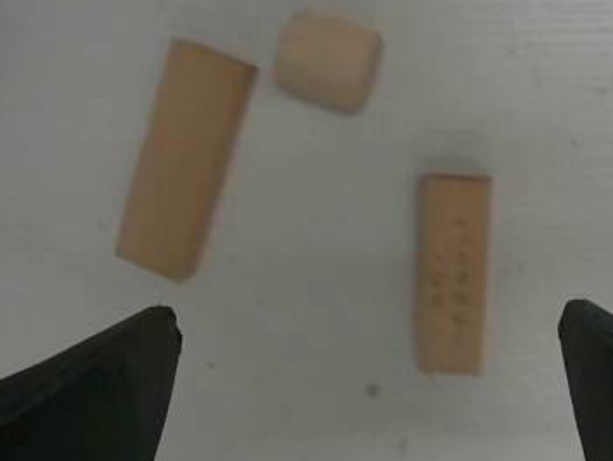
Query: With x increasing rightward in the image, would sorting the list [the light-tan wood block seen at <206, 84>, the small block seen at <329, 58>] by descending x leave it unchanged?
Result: no
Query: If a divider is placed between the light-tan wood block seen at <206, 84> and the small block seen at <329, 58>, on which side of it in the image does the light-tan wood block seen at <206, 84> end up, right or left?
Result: left
